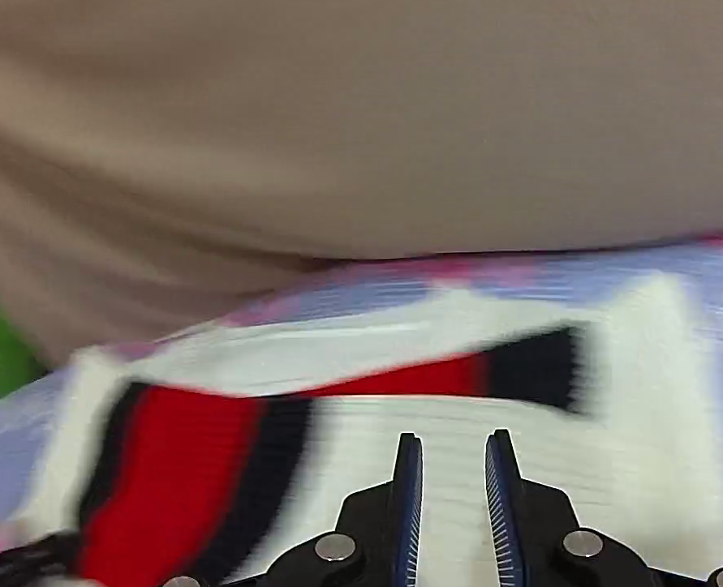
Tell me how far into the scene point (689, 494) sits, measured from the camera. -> Around 16.3 cm.
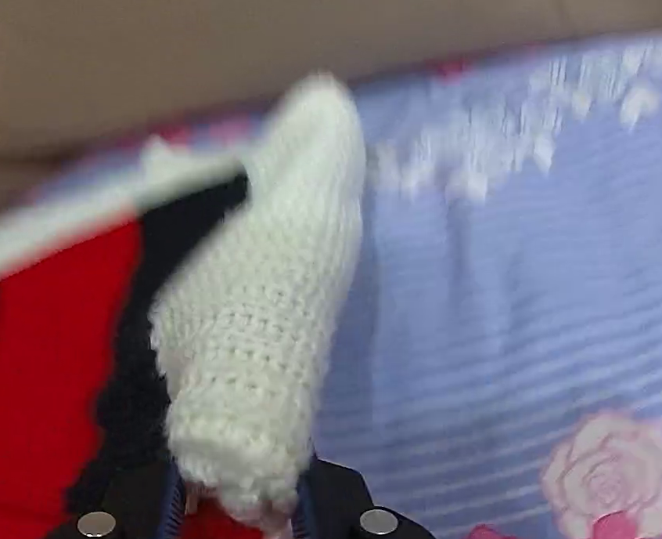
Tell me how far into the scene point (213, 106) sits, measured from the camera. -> Around 31.1 cm.
